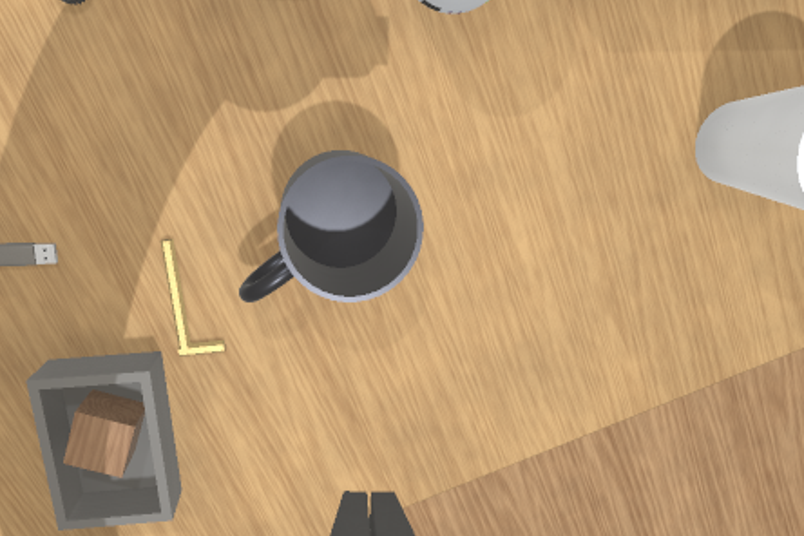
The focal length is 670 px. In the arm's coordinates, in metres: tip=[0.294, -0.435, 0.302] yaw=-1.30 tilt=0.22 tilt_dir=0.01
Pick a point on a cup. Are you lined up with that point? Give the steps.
Cup: at (757, 145)
Spot straight below the gripper: (318, 250)
Error right in the picture ~ 0.232 m
Error up in the picture ~ 0.068 m
Picture right, in the arm's axes = (cos(yaw), sin(yaw)) = (cos(-1.30), sin(-1.30)) = (0.267, -0.964)
Picture up, in the arm's axes = (-sin(yaw), cos(yaw)) = (0.964, 0.267)
Move = error right * picture right + error up * picture up = 0.232 * (0.267, -0.964) + 0.068 * (0.964, 0.267) = (0.127, -0.205) m
New position = tip + move = (0.294, -0.435) + (0.127, -0.205) = (0.421, -0.640) m
Length of the move = sqrt(0.127**2 + (-0.205)**2) = 0.241 m
Lined up (within 0.02 m)? 0.241 >= 0.02, so no
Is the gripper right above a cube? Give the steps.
Cube: at (104, 433)
Spot straight below the gripper: (318, 250)
Error right in the picture ~ -0.133 m
Error up in the picture ~ -0.107 m
Picture right, in the arm's axes = (cos(yaw), sin(yaw)) = (cos(-1.30), sin(-1.30)) = (0.267, -0.964)
Picture up, in the arm's axes = (-sin(yaw), cos(yaw)) = (0.964, 0.267)
Move = error right * picture right + error up * picture up = -0.133 * (0.267, -0.964) + (-0.107) * (0.964, 0.267) = (-0.139, 0.100) m
New position = tip + move = (0.294, -0.435) + (-0.139, 0.100) = (0.155, -0.335) m
Length of the move = sqrt((-0.139)**2 + 0.100**2) = 0.171 m
Lined up (within 0.02 m)? 0.171 >= 0.02, so no
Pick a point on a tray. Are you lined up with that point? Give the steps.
Tray: at (98, 491)
Spot straight below the gripper: (318, 250)
Error right in the picture ~ -0.152 m
Error up in the picture ~ -0.169 m
Picture right, in the arm's axes = (cos(yaw), sin(yaw)) = (cos(-1.30), sin(-1.30)) = (0.267, -0.964)
Picture up, in the arm's axes = (-sin(yaw), cos(yaw)) = (0.964, 0.267)
Move = error right * picture right + error up * picture up = -0.152 * (0.267, -0.964) + (-0.169) * (0.964, 0.267) = (-0.204, 0.101) m
New position = tip + move = (0.294, -0.435) + (-0.204, 0.101) = (0.090, -0.334) m
Length of the move = sqrt((-0.204)**2 + 0.101**2) = 0.228 m
Lined up (within 0.02 m)? 0.228 >= 0.02, so no
